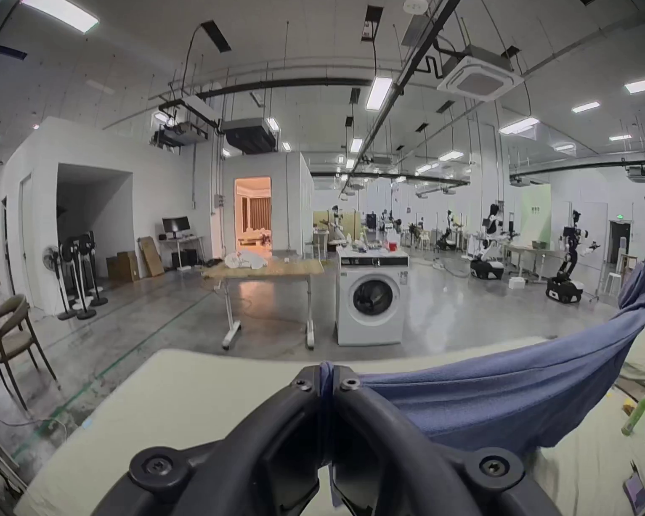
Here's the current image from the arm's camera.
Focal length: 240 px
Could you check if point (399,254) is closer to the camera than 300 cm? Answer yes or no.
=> Yes.
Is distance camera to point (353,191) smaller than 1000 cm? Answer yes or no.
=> Yes.
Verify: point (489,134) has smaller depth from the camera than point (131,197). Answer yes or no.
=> No.
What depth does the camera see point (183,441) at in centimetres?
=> Roughly 45 cm from the viewpoint.
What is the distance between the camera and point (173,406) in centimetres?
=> It's roughly 58 cm from the lens.
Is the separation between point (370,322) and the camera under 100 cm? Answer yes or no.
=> No.
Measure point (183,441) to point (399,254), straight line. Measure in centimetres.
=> roughly 190 cm
